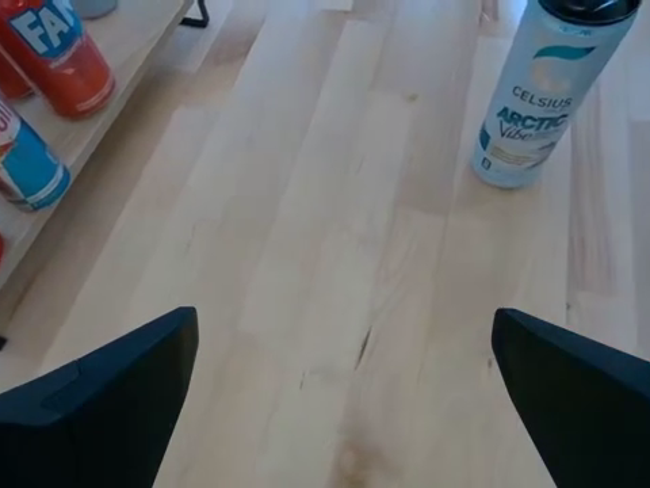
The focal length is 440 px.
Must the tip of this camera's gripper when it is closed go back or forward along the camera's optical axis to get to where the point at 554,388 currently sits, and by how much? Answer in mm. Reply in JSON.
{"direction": "back", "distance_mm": 24}

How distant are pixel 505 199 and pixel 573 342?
0.312 m

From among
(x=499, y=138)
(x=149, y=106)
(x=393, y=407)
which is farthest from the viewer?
(x=149, y=106)

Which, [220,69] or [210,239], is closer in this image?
[210,239]

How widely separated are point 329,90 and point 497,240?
0.220 metres

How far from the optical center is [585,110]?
0.414 m

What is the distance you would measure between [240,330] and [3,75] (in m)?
0.299

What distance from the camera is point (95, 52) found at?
1.191ft

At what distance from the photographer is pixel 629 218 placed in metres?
0.362

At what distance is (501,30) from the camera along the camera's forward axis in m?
0.469

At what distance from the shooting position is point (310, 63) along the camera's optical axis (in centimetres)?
46.4

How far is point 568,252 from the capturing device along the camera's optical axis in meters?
0.350

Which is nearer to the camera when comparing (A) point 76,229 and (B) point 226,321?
(B) point 226,321

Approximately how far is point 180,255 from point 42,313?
4.82 inches

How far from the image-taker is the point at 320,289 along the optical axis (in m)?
0.346

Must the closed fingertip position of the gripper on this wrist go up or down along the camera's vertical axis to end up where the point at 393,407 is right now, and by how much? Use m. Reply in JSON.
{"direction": "down", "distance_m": 0.093}

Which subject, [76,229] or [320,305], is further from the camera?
[76,229]

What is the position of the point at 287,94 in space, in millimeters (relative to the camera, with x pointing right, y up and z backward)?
(-39, 152, -445)

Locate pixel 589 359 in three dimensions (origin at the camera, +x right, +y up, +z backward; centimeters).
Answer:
(4.6, -2.0, -7.7)

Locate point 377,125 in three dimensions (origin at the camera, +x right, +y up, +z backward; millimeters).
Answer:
(49, 112, -419)

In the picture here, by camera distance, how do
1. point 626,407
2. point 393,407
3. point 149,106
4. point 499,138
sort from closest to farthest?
point 626,407 < point 393,407 < point 499,138 < point 149,106

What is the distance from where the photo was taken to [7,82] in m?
0.366

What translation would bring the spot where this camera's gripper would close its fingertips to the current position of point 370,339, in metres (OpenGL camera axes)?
(0.029, -0.050, -0.217)

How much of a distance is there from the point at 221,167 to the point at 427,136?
19.3 cm

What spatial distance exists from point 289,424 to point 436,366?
11.2cm

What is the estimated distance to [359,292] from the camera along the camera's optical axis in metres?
0.344

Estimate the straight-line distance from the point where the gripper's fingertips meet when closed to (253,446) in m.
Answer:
0.227
